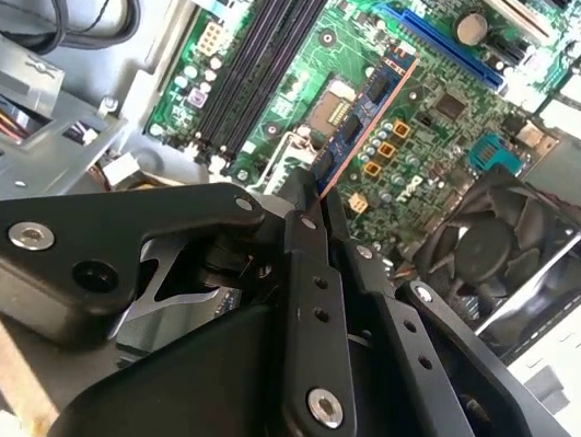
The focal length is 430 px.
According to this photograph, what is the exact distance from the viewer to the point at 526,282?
0.23 metres

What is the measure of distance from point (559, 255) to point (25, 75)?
0.31 meters

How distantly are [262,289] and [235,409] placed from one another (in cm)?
4.3

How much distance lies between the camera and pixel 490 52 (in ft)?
0.99

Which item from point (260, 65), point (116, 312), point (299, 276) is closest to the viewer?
point (116, 312)

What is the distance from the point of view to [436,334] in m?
0.10

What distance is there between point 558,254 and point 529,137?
126 mm

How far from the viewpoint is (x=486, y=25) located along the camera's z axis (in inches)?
11.24

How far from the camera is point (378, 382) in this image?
0.08m

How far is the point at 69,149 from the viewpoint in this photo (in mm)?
256

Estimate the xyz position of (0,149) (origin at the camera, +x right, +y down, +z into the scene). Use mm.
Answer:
(-149, -36, 221)

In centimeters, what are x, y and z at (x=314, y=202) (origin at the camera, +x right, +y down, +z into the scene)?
(0.8, -0.5, 14.2)

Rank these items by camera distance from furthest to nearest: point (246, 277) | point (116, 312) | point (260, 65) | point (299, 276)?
1. point (260, 65)
2. point (246, 277)
3. point (299, 276)
4. point (116, 312)

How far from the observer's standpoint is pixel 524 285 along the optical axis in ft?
0.74

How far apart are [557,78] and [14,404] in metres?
0.37

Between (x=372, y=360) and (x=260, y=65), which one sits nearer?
(x=372, y=360)

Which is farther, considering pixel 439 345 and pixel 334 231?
pixel 334 231

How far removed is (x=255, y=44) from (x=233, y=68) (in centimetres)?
2.2

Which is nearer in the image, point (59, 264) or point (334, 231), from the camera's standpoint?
point (59, 264)

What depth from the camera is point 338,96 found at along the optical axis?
30.8 cm

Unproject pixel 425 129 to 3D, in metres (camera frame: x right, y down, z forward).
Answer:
(0.103, -0.068, 0.327)

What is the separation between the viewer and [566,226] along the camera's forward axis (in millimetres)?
217

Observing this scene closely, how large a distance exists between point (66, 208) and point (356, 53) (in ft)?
0.85
